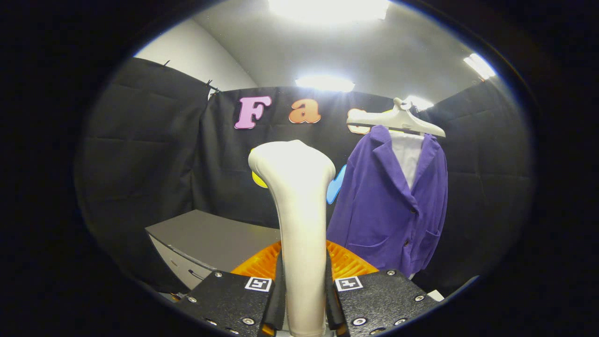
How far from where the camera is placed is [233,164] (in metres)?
1.013

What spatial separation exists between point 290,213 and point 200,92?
1497 mm

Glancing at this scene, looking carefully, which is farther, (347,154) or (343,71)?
(343,71)

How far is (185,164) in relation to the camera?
2.946 ft

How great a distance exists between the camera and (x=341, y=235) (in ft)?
1.383

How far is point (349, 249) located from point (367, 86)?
3279 mm

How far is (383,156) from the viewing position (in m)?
0.376

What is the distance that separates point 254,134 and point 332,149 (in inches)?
22.17

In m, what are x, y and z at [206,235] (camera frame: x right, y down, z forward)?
(-0.321, 0.231, 0.396)

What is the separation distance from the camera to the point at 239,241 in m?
0.410

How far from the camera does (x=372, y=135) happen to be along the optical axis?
410 mm

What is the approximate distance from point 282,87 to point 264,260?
4.277ft

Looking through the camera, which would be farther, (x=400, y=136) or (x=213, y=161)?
(x=213, y=161)

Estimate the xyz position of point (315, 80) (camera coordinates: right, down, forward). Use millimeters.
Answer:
(237, -2155, 2523)

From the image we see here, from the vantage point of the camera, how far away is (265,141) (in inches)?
40.33

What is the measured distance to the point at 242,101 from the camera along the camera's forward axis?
1.034 meters

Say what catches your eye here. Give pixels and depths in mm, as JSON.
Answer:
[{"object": "steamer", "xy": [299, 210], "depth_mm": 112}]
